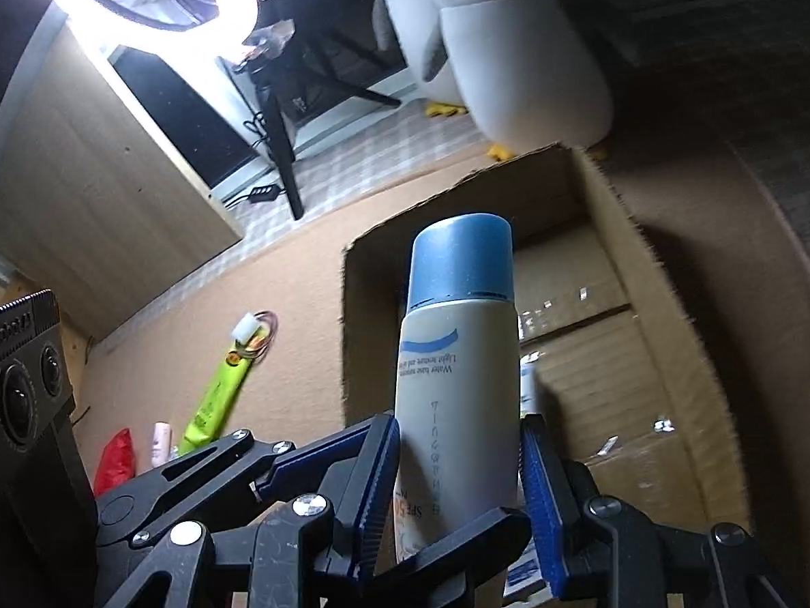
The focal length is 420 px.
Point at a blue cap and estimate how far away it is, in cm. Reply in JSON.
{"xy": [461, 261], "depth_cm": 11.6}
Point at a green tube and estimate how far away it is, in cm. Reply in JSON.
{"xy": [218, 396], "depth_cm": 35.7}
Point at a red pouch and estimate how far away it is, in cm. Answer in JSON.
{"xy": [114, 452], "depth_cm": 37.0}
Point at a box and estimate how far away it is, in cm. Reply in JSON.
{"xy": [346, 323], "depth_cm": 24.6}
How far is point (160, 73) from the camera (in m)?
0.396
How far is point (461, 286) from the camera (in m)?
0.114
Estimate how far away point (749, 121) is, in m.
0.255
